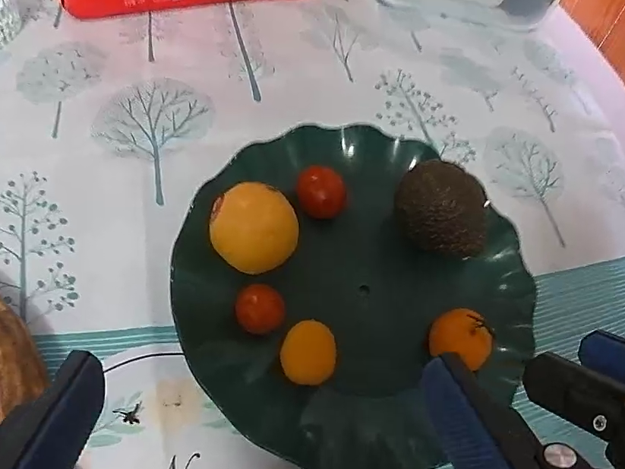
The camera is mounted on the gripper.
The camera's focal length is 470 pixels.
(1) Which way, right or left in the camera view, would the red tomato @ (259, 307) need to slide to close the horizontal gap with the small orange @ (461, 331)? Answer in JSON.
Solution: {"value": "right"}
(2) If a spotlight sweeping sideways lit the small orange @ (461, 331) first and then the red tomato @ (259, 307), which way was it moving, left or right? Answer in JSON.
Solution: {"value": "left"}
